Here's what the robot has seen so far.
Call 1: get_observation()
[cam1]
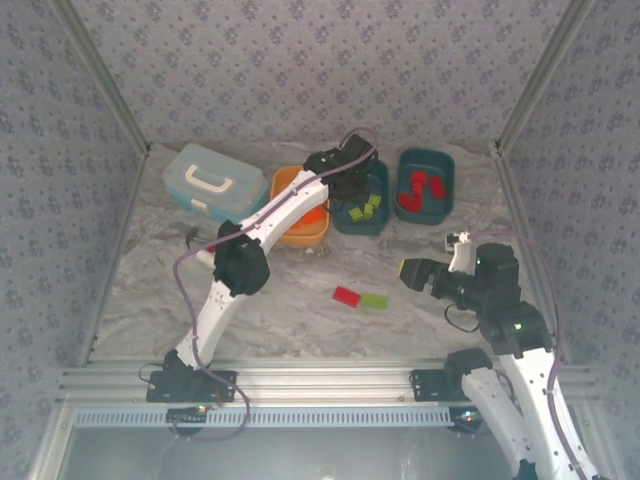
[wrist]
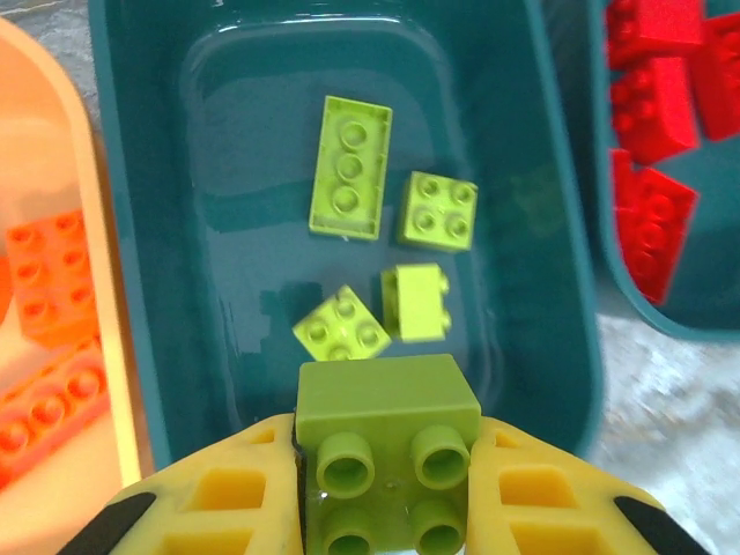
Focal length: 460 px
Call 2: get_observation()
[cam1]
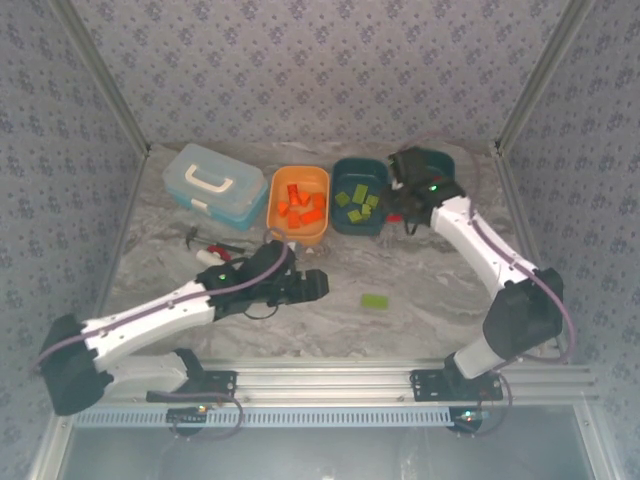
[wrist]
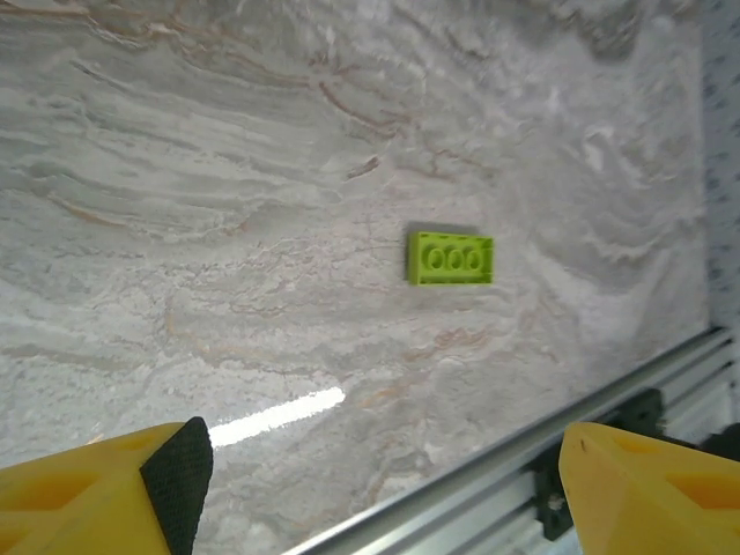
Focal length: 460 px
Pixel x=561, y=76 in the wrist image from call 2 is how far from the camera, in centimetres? 35.6
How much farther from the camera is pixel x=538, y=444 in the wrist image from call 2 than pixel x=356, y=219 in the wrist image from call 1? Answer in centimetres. 14.1
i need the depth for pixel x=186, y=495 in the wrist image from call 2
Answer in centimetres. 8.4
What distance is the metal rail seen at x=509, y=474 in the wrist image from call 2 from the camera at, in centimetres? 33.6
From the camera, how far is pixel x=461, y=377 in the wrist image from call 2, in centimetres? 30.4
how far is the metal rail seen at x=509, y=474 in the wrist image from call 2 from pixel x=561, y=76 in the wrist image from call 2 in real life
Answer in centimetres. 31.0
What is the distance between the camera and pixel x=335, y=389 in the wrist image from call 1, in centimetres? 8.3
